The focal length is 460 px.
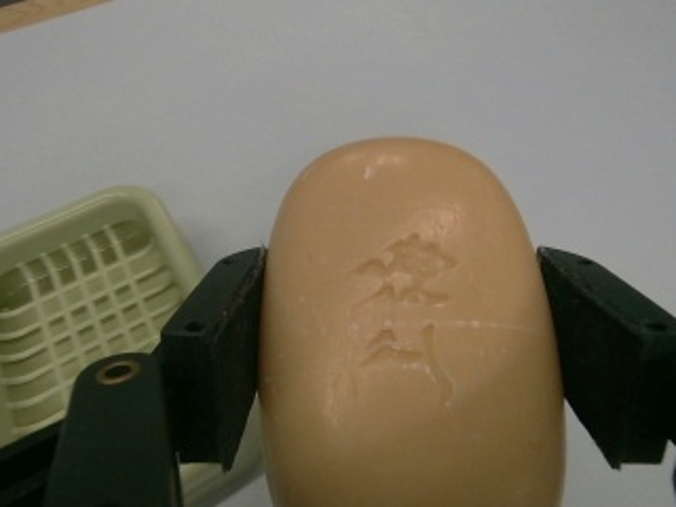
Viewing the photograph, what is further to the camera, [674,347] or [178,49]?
[178,49]

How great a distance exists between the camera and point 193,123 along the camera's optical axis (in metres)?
0.259

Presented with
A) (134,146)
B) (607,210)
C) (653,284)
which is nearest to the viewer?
(653,284)

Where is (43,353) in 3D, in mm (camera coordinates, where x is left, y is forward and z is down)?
(112, 177, 38)

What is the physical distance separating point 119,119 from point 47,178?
0.050m

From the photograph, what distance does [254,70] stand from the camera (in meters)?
0.280

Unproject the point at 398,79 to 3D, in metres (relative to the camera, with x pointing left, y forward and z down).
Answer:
(-0.036, 0.272, -0.104)

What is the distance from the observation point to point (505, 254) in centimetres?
8.3

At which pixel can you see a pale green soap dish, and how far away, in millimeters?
(64, 307), 187 millimeters

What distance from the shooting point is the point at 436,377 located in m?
0.072

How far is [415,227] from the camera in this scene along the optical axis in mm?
82

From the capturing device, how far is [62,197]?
235 mm

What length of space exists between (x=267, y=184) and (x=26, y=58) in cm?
19.2

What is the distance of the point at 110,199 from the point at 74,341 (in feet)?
0.193

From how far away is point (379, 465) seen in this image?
68 mm

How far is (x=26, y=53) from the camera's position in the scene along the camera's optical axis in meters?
0.294

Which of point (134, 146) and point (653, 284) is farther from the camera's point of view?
point (134, 146)
